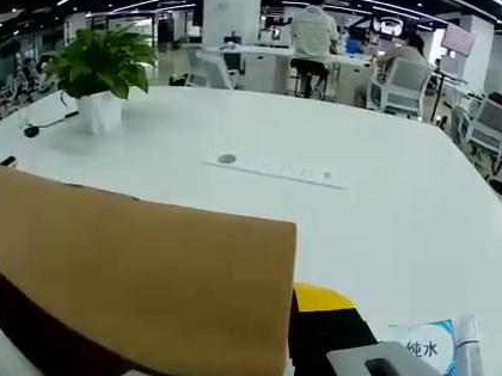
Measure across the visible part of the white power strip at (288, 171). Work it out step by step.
Actual size ≈ 26.5 cm
Opposite edges: (214, 158), (339, 180)
Size in the image = sqrt((339 - 214)^2 + (180 - 158)^2) = 127 px
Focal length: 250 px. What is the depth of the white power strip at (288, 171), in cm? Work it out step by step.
Distance from the camera = focal length * actual size / size in the image = 250 * 26.5 / 127 = 52.2 cm
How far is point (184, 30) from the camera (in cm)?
518.5
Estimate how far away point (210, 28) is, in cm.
481.2
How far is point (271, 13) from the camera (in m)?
5.231
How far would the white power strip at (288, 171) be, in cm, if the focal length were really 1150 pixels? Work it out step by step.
Distance from the camera = focal length * actual size / size in the image = 1150 * 26.5 / 127 = 240.0 cm
